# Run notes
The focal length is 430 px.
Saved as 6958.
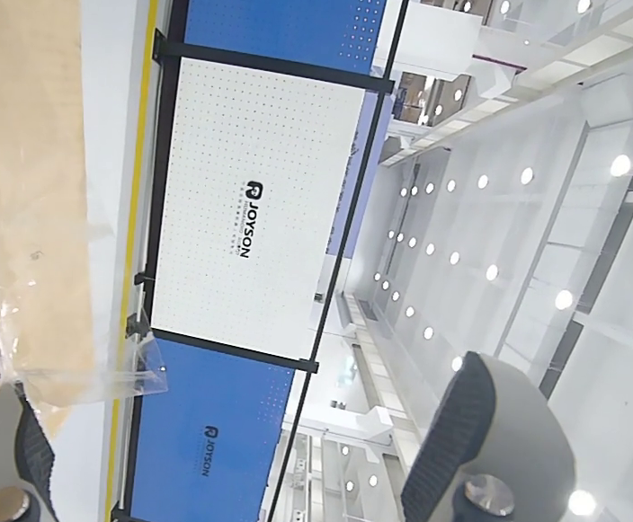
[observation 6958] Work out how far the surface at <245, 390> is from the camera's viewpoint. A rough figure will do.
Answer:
Roughly 2.6m.
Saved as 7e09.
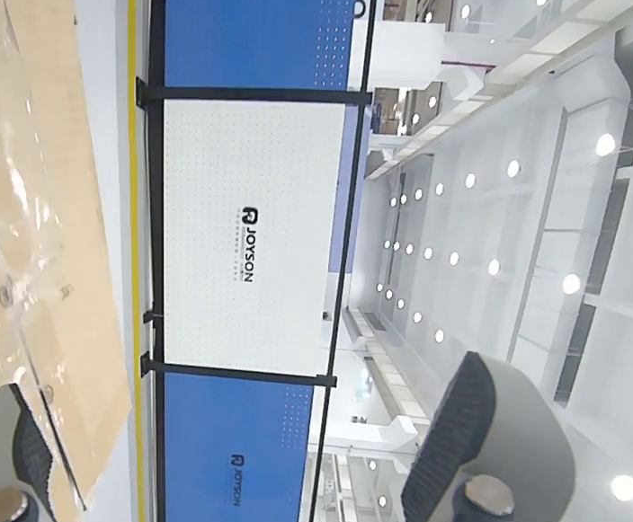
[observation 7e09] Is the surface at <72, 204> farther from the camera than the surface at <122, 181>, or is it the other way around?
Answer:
The surface at <122, 181>.
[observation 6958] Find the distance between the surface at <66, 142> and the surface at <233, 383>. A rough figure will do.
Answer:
Roughly 2.5m.
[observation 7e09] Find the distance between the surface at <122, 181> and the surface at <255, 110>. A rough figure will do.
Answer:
Roughly 0.8m.
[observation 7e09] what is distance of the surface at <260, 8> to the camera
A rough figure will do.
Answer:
Roughly 2.3m.
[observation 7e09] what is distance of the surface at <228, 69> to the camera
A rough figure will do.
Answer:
Roughly 2.4m.
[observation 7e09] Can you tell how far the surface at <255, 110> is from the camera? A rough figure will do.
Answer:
Roughly 2.4m.
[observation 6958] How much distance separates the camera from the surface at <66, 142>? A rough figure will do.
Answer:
Roughly 0.3m.
